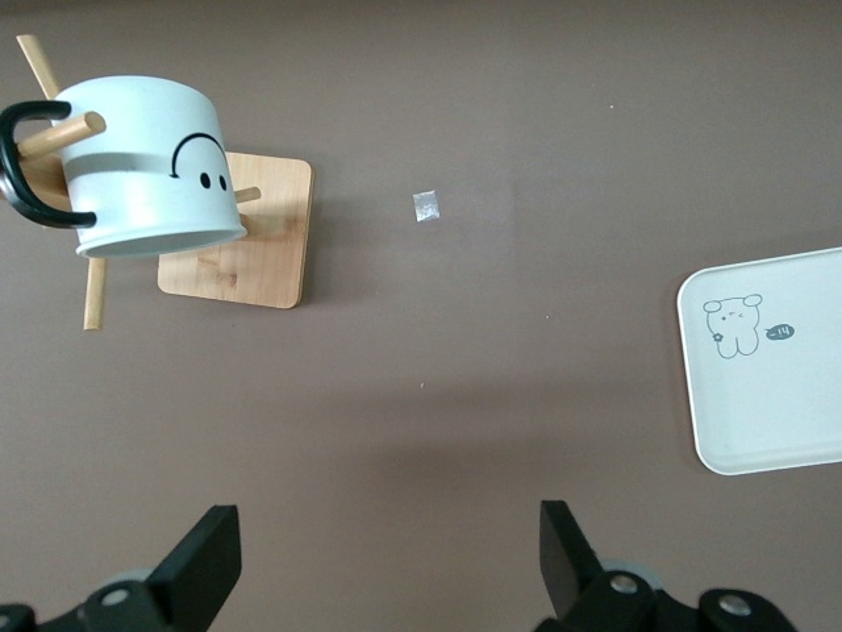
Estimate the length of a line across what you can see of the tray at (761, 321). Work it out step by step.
Actual size: about 21.8 cm
Opposite edges: (757, 261), (783, 467)
Size in pixels = sqrt((783 - 757)^2 + (467 - 261)^2) = 208 px
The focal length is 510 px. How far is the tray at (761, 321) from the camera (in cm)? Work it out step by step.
Distance from the camera = focal length * actual size / size in pixels = 510 * 21.8 / 208 = 53.5 cm
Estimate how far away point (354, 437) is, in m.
0.57
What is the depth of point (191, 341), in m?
0.58
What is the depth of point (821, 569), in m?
0.54
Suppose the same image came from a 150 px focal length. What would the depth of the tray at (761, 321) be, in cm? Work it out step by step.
Distance from the camera = focal length * actual size / size in pixels = 150 * 21.8 / 208 = 15.7 cm
